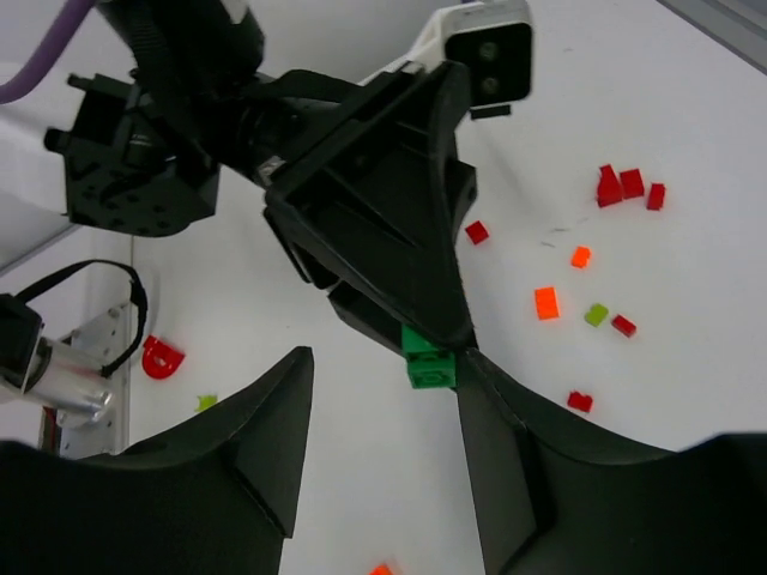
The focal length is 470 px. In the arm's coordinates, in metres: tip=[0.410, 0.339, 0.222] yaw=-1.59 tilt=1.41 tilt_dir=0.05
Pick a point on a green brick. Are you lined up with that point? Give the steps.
Green brick: at (597, 314)
Going straight down, the gripper lands at: (509, 479)
Offset right in the picture ≈ 0.084 m
Offset up in the picture ≈ 0.112 m
Picture right, in the arm's axes = (cos(yaw), sin(yaw)) = (cos(-1.59), sin(-1.59)) = (-0.019, -1.000)
Picture up, in the arm's axes = (-sin(yaw), cos(yaw)) = (1.000, -0.019)
Move = offset right × picture right + offset up × picture up = 0.084 × (-0.019, -1.000) + 0.112 × (1.000, -0.019) = (0.110, -0.086) m
Goal = tip + move = (0.410, 0.339) + (0.110, -0.086) = (0.520, 0.253) m
Distance to move = √(0.110² + (-0.086)²) = 0.140 m
Lined up (within 0.02 m)? 0.140 ≥ 0.02, so no
